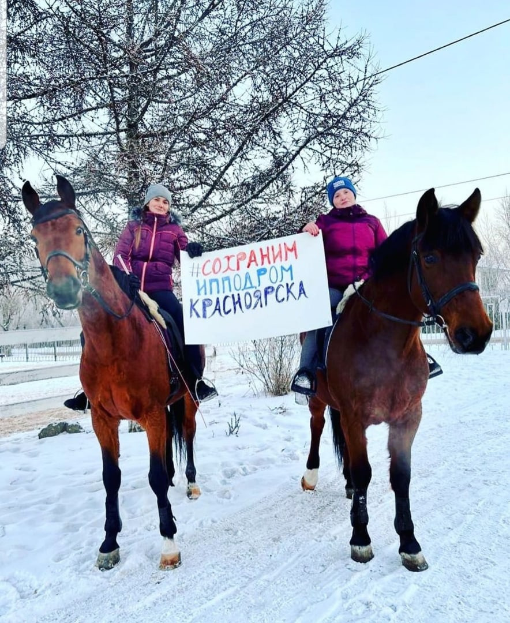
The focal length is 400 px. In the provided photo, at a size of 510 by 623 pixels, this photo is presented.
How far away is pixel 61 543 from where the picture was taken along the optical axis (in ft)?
10.3

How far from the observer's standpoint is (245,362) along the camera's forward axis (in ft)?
30.9

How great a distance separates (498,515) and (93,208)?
684 cm

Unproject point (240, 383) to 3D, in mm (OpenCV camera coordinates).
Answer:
(-399, 1963, 10883)

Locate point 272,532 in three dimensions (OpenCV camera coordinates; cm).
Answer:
(13, 175, 318)

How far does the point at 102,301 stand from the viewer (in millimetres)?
2746

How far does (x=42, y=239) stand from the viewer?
237 centimetres

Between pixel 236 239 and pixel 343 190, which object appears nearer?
pixel 343 190

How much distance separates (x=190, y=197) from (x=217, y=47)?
2.23 m

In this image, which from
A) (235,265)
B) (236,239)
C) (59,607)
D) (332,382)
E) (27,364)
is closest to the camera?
(59,607)

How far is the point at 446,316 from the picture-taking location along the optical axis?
7.36ft

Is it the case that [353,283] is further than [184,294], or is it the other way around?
[184,294]

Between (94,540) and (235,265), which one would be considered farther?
(235,265)

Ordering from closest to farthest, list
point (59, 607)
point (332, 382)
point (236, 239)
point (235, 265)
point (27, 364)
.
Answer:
point (59, 607) < point (332, 382) < point (235, 265) < point (236, 239) < point (27, 364)

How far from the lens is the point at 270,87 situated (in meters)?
6.29

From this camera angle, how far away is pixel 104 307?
2.77m

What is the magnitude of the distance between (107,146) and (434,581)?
6642 mm

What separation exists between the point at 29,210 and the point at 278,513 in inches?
121

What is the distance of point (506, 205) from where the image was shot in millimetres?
27188

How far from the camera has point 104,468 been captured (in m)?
3.10

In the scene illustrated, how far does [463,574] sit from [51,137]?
6329 millimetres

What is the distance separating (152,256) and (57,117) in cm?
320

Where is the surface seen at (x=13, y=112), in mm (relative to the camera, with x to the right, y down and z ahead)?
(-3160, -2601, 5254)
